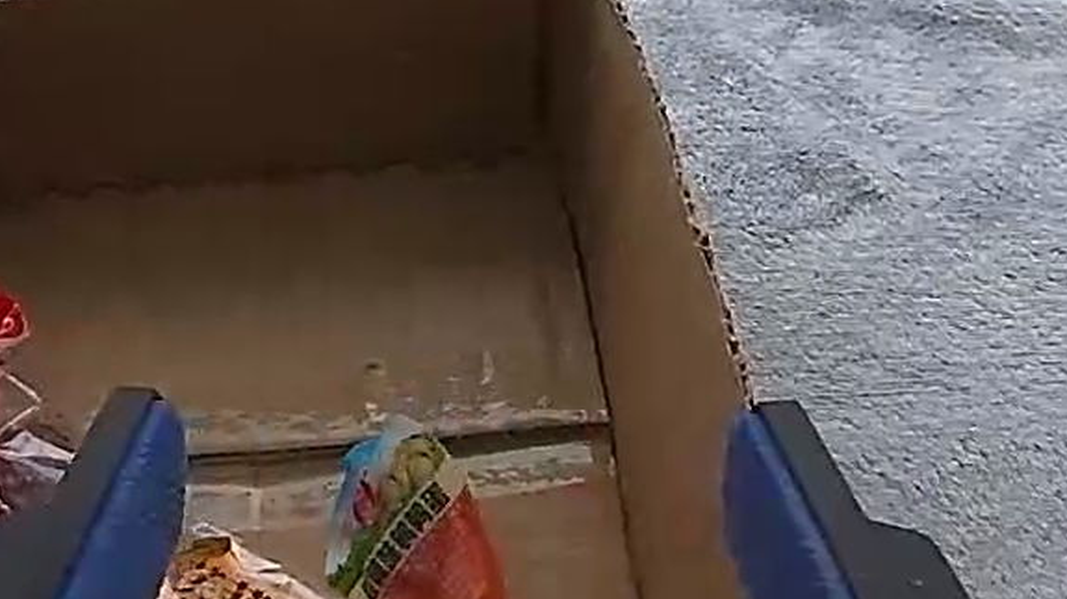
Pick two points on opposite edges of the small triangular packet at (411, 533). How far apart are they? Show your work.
True size ≈ 2.8 cm
Edge pixels: (333, 533), (487, 533)
Size in the image = 487 - 333 = 154 px
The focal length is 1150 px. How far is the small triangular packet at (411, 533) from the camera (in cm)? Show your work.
Depth = focal length × true size / size in the image = 1150 × 2.8 / 154 = 20.9 cm
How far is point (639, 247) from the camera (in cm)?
22.1
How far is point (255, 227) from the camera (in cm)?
27.1
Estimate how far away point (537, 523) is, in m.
0.223
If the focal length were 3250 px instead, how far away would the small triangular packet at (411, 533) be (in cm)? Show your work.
Depth = focal length × true size / size in the image = 3250 × 2.8 / 154 = 59.1 cm
